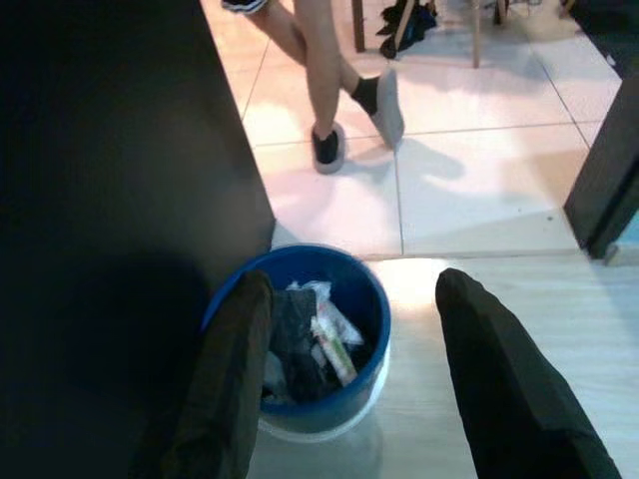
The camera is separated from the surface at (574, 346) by 82.8 centimetres.
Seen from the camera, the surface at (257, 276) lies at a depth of 10.9 centimetres.
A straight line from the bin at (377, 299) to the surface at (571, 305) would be 49.8 centimetres long.
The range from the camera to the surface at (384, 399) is 82.1 centimetres.
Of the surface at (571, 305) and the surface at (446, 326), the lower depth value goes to the surface at (446, 326).
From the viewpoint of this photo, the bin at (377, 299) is 68.1 centimetres away.
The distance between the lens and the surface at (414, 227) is 108.3 centimetres.
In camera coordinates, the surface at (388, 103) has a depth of 116.2 centimetres.
